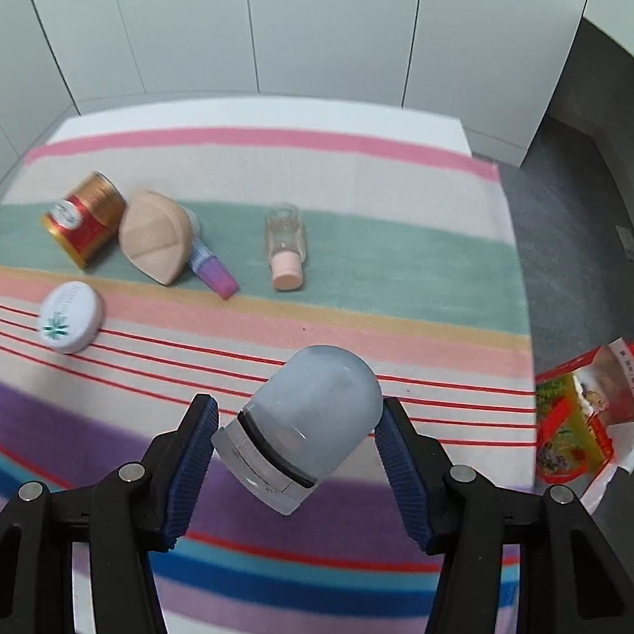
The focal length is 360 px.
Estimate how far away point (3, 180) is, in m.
0.970
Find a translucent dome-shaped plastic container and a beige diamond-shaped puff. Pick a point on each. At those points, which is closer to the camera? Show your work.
Translucent dome-shaped plastic container: pixel (312, 413), depth ≈ 10.5 cm
Beige diamond-shaped puff: pixel (154, 233), depth ≈ 22.9 cm
Compare the depths: 10.5 < 22.9
Answer: translucent dome-shaped plastic container
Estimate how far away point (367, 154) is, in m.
0.314
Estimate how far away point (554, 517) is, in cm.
5.3
